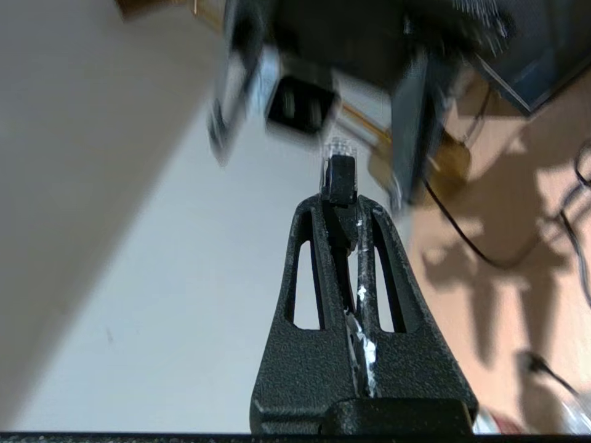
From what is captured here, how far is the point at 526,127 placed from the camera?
0.544 metres

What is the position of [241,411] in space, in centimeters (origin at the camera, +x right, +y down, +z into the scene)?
(-5.8, 20.2, 42.5)

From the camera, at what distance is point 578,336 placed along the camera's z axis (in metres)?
0.344

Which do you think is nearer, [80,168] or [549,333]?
[549,333]

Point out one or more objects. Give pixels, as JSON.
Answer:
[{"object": "plug", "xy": [338, 169]}]

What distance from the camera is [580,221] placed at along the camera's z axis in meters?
0.399

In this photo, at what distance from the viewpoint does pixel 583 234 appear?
38.9 cm

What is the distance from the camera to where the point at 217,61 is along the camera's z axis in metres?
0.603

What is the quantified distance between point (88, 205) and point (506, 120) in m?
0.569

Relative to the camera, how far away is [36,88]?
0.449 metres

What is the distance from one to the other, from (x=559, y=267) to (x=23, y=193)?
1.769ft

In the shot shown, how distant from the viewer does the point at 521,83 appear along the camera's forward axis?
0.528 meters

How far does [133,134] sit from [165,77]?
106 mm

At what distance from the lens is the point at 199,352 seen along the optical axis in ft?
1.404

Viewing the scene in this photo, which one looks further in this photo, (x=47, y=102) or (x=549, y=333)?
(x=47, y=102)

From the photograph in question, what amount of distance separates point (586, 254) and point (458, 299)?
0.502 feet

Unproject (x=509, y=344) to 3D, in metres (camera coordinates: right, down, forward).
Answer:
(0.216, 0.125, 0.400)

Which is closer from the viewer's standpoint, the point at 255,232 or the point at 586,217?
the point at 586,217
